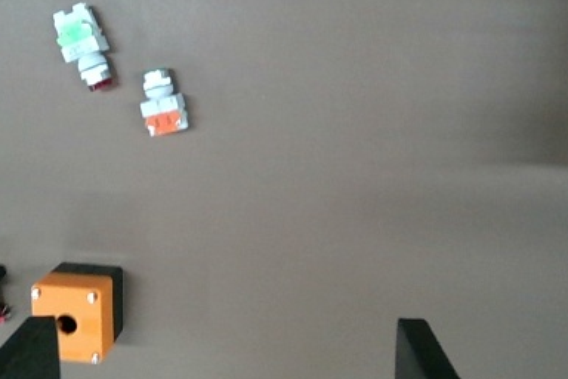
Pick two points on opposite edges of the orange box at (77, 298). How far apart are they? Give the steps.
True size: about 9.8 cm
Opposite edges: (74, 361), (79, 263)
Size in the image = sqrt((79 - 74)^2 + (361 - 263)^2) = 98 px
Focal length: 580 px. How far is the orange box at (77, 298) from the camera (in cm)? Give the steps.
Distance from the camera = focal length * true size / size in the image = 580 * 9.8 / 98 = 58.0 cm
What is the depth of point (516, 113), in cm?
54.9
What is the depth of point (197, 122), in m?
0.582
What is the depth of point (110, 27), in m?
0.575
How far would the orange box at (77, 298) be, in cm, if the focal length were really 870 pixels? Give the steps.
Distance from the camera = focal length * true size / size in the image = 870 * 9.8 / 98 = 87.0 cm
